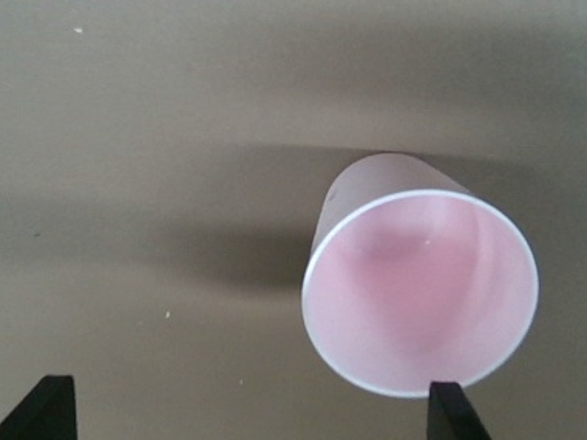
Based on the wrist camera, what up or down move of the end effector aligns it with the cup? A rough figure will do.
Up: 1 cm.
Which way is the cup from the fingertips, left or right, and how far? A rough figure will do.
Right: 7 cm.
Along the tool's pointing axis, how far past the tip is the cup? A rough figure will do.
About 10 cm.
